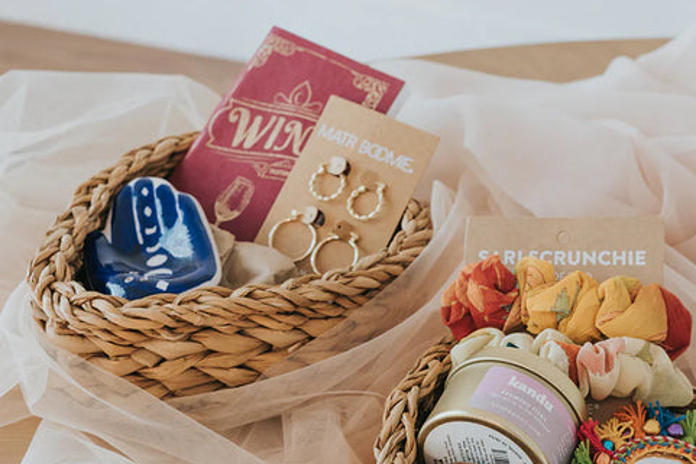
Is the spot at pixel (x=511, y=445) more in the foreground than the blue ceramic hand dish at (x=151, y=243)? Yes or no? Yes.
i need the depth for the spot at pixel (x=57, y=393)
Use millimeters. 848mm.
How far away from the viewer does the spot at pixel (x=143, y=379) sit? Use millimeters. 858mm.
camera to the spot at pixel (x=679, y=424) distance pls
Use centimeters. 81.1cm.
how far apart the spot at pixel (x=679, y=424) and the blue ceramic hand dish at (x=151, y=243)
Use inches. 12.3in.
